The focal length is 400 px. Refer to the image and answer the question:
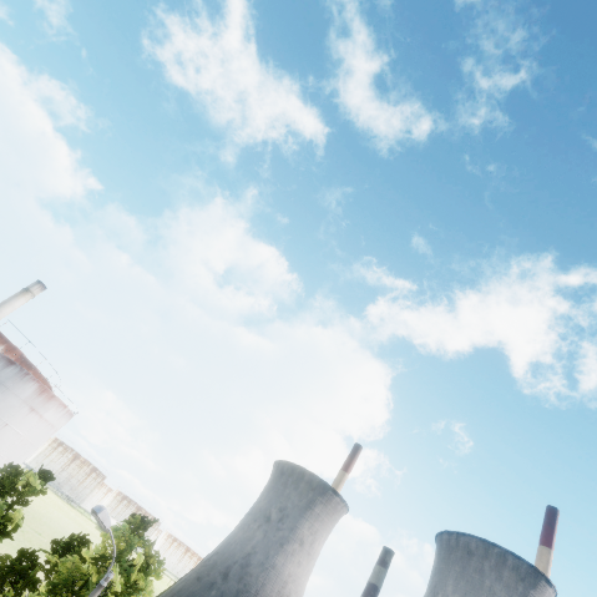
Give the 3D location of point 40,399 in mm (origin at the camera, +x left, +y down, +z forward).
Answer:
(32622, 13425, 54574)

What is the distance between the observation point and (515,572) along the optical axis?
225 feet

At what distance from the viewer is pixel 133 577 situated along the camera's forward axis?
1798 cm

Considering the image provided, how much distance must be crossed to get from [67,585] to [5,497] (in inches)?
527

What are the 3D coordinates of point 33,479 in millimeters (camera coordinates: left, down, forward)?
(16736, 11808, 26914)

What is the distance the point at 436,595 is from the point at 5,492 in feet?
261

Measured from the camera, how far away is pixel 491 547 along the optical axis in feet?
236

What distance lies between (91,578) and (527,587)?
83.8 m

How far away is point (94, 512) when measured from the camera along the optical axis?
14.0 m

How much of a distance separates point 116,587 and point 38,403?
4463 centimetres

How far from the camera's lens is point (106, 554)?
61.1ft

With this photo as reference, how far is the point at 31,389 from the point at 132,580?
44.8 m

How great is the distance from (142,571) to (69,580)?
305 cm

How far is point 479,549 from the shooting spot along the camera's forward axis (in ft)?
239

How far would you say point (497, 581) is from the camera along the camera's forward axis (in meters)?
68.3

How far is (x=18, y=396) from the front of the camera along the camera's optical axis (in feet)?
175

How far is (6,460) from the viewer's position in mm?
52574

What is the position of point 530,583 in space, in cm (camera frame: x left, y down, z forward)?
(-4426, 5419, 6801)
